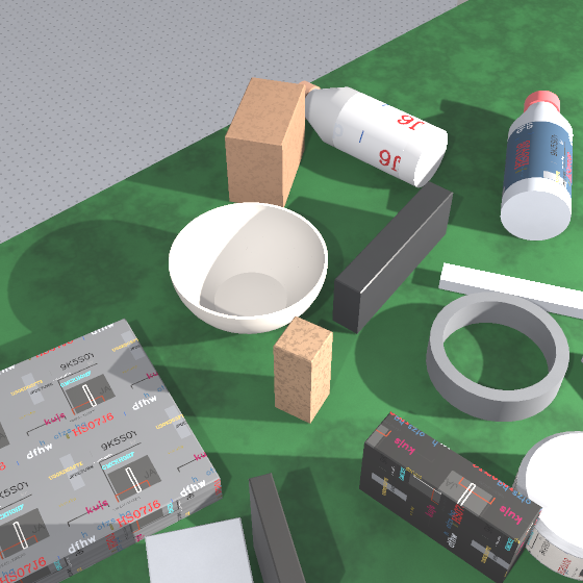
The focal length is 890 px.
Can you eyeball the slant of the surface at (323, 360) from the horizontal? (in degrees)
About 90 degrees
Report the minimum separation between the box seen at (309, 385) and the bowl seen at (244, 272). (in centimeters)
About 2.1 cm
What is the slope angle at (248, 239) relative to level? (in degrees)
About 54 degrees
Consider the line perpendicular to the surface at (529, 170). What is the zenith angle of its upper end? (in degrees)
About 23 degrees
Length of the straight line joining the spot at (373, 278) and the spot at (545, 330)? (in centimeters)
About 12.5 cm
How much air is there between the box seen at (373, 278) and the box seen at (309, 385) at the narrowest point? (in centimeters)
About 5.5 cm
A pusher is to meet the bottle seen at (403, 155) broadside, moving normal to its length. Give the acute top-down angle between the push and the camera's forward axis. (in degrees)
About 38 degrees
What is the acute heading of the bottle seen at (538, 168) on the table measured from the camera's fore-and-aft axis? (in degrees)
About 13 degrees
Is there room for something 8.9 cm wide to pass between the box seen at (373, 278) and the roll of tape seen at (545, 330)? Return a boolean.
False
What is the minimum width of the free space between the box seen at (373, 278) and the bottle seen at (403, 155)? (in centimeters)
About 2.9 cm
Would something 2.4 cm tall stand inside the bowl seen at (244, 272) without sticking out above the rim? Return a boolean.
True
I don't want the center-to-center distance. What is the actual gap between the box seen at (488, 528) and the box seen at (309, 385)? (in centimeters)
About 5.3 cm
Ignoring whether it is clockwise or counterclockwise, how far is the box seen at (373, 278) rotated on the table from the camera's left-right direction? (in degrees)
About 53 degrees
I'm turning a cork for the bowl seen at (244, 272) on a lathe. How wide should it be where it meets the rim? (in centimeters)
About 10.7 cm
